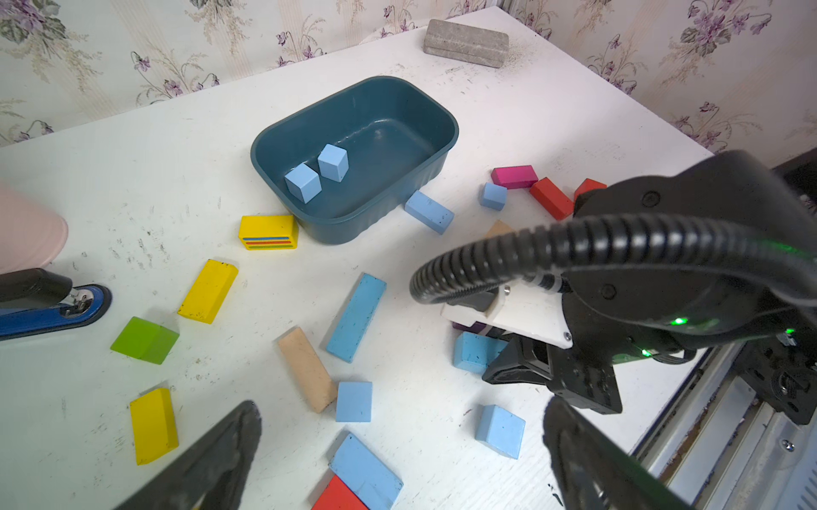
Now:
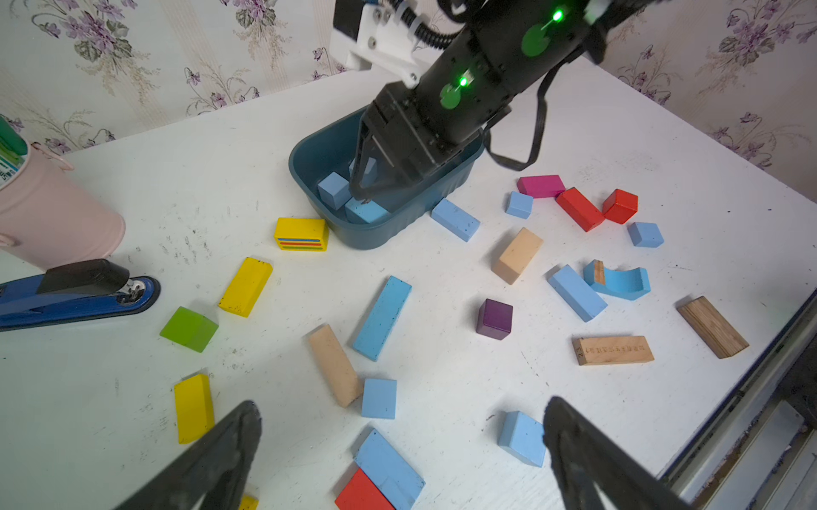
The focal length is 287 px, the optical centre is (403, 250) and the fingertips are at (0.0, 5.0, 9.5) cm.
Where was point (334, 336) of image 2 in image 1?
[306, 339]
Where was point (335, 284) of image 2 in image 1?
[306, 283]
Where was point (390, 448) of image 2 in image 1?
[367, 451]
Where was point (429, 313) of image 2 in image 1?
[405, 310]
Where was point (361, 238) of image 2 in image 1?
[332, 233]
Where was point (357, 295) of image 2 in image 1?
[330, 295]
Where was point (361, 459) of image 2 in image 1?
[337, 465]
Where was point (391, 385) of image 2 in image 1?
[366, 387]
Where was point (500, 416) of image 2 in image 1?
[477, 410]
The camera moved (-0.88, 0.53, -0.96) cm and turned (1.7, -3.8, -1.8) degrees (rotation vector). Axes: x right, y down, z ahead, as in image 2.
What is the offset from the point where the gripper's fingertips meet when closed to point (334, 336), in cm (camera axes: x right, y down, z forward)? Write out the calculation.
In image 1: (306, 339)
Lens distortion: small
With the camera's turn undone = (306, 339) rotated by (-1.7, 3.8, 1.8) degrees = (323, 344)
Disparity in x = 323 - 334 = -11 px
Pixels from centre = 323 - 403 = -80 px
Depth = (focal length · move right - pixels from centre · move ahead) / disparity = (287 · (-0.88) - (-80) · (-0.96)) / (-11) = (-252.56 - 76.8) / (-11) = -329.36 / (-11) = 29.9 cm
Right of the camera ≈ -7.3 cm
Down from the camera ≈ 8.4 cm
From the fingertips = (right, down, depth) - fingertips = (-7.3, 8.4, 29.9) - (0.0, 5.0, 9.5) = (-7.3, 3.4, 20.4) cm
Would closing now pinch that exact spot? no
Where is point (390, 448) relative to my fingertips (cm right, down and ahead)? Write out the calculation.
In image 1: (367, 451)
Lens distortion: small
With the camera's turn undone = (367, 451) rotated by (-1.7, 3.8, 1.8) degrees = (379, 462)
Disparity in y = 462 - 448 = 14 px
Pixels from centre = 462 - 250 = 212 px
Depth = (focal length · move down - pixels from centre · move ahead) / disparity = (287 · 0.53 - 212 · (-0.96)) / 14 = (152.11 - (-203.52)) / 14 = 355.63 / 14 = 25.4 cm
Right of the camera ≈ -1.1 cm
Down from the camera ≈ 16.4 cm
From the fingertips = (right, down, depth) - fingertips = (-1.1, 16.4, 25.4) - (0.0, 5.0, 9.5) = (-1.1, 11.4, 15.9) cm
Would closing now pinch that exact spot? no
